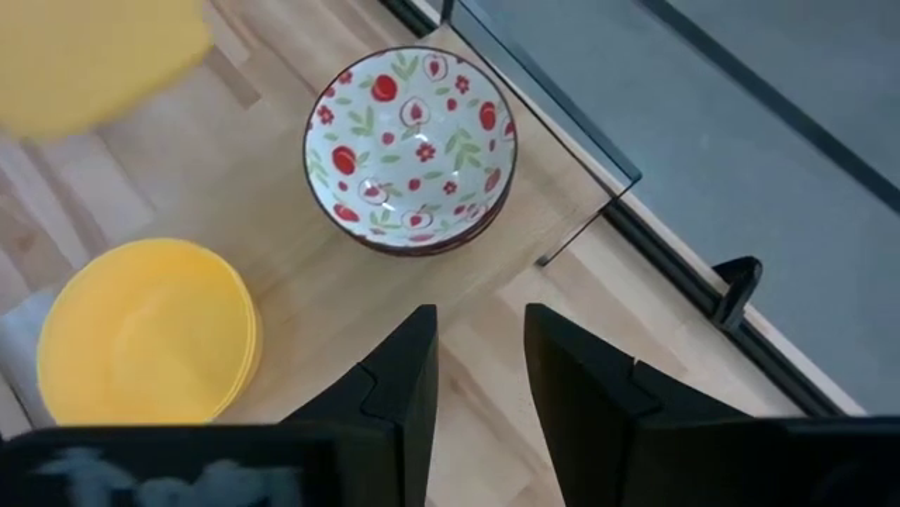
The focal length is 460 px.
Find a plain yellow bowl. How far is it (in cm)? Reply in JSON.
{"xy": [148, 349], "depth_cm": 28.8}
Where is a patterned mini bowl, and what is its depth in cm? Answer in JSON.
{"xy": [411, 127], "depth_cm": 30.0}
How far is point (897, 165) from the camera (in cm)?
150.8
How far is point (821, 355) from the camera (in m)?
1.349
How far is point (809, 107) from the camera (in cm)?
156.5
